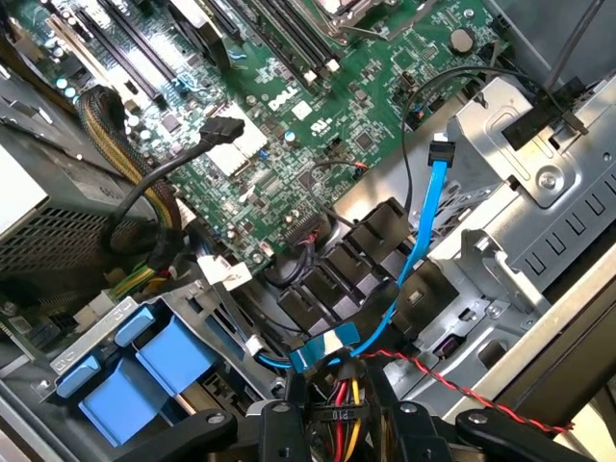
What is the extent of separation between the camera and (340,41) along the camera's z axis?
1.042ft

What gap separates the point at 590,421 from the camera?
358 millimetres

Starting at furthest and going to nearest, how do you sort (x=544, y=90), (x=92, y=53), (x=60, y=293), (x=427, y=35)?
1. (x=427, y=35)
2. (x=92, y=53)
3. (x=544, y=90)
4. (x=60, y=293)

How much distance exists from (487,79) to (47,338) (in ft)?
1.17

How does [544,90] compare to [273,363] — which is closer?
[273,363]

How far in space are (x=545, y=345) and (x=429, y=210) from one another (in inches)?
3.44

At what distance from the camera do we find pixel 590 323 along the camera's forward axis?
0.17 meters

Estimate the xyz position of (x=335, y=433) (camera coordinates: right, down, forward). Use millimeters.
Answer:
(10, 67, 128)

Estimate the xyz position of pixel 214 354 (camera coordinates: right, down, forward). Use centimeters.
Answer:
(-4.3, 5.5, 17.4)

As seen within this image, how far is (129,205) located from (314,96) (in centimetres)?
17.7

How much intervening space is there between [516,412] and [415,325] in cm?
7.7

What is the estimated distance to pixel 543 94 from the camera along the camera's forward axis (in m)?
0.25

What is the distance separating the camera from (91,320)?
208 mm

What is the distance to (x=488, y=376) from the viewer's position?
164mm

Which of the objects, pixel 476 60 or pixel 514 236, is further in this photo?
pixel 476 60

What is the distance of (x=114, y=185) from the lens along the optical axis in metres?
0.27

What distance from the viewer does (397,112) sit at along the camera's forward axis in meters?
0.32

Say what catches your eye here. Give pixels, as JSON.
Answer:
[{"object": "long light blue flat cable", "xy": [430, 221]}]
